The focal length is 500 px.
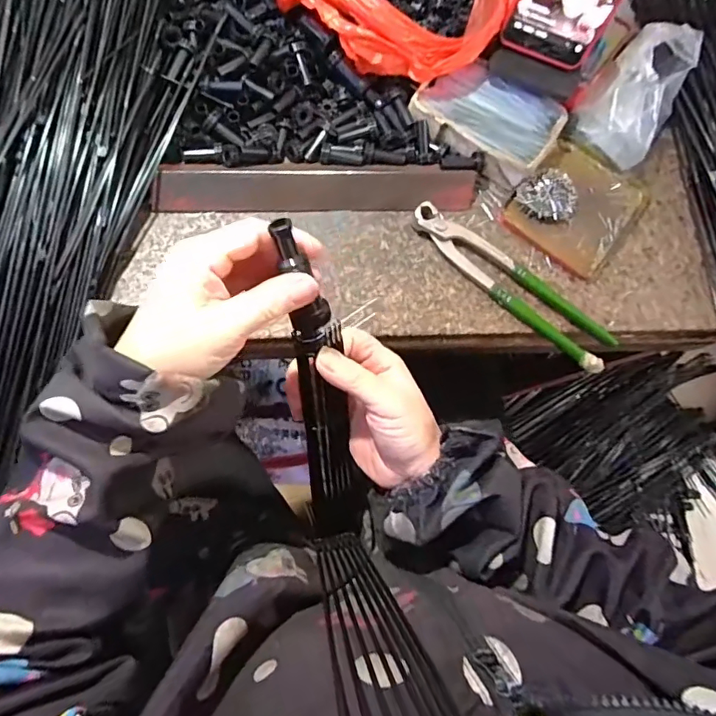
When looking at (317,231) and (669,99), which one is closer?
(317,231)

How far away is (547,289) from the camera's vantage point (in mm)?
448

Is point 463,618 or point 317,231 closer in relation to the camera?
point 463,618

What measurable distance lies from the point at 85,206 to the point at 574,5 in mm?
437

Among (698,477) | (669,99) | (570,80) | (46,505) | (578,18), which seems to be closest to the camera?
(46,505)

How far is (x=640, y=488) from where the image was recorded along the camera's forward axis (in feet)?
3.847

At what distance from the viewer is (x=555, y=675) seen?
25.2cm

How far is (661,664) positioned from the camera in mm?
262

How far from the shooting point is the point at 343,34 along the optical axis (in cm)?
39.9

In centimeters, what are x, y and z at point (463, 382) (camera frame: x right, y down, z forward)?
(16.3, 3.1, 83.5)

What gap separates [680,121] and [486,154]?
22.3 centimetres

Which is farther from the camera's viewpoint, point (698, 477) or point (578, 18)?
point (698, 477)

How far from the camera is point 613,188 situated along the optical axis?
50.0 centimetres

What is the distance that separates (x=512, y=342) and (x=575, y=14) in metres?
0.283

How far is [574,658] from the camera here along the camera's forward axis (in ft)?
0.866

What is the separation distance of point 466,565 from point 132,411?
0.709 feet

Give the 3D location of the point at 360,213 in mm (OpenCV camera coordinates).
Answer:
(1, -136, 447)

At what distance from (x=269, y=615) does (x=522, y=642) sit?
14.1cm

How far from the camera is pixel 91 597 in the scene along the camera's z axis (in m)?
0.252

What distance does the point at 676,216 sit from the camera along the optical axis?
51.1cm

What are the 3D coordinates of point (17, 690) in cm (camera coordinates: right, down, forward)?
(-16.0, 15.3, 23.6)

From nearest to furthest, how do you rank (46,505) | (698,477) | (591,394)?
(46,505), (591,394), (698,477)

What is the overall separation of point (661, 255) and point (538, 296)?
13.6 centimetres
